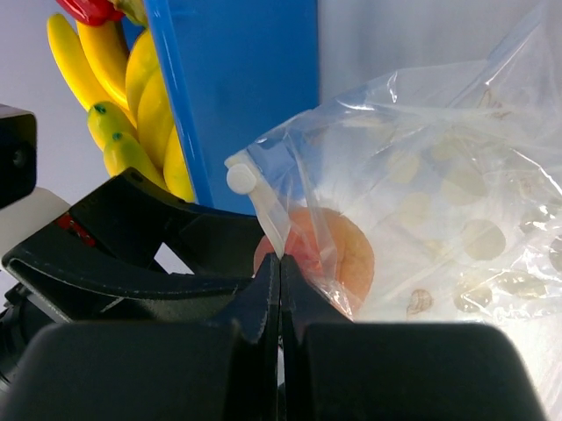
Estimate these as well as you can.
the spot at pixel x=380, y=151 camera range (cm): 21.5
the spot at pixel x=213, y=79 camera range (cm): 19.8
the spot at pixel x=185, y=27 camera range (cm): 17.4
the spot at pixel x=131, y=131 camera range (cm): 26.2
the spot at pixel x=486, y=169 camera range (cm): 18.9
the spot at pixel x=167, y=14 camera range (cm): 16.5
